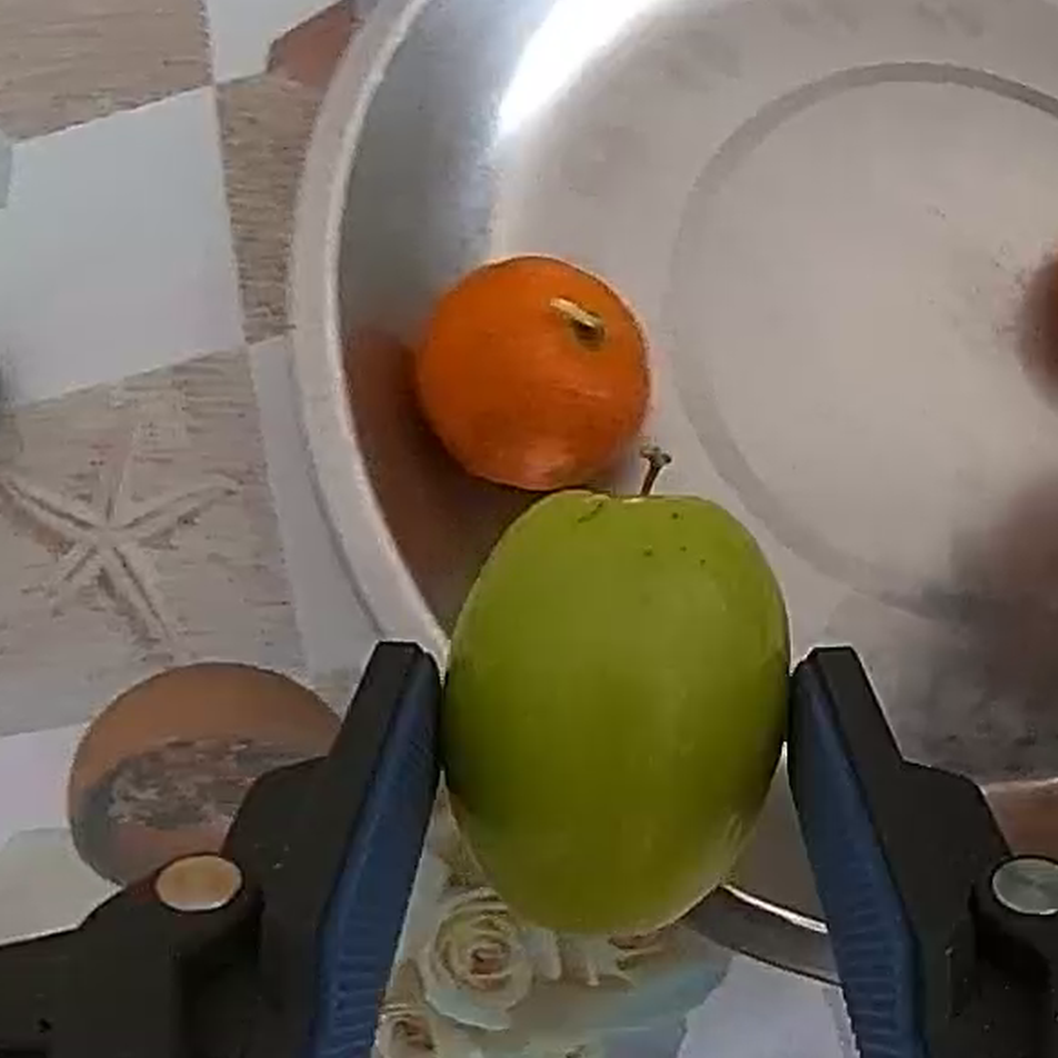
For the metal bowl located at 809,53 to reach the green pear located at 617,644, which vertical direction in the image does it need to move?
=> Down
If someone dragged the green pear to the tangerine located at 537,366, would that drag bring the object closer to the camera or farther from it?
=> Farther
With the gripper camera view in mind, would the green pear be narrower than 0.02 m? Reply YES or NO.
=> NO
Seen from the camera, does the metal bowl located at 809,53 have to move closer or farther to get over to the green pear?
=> Closer
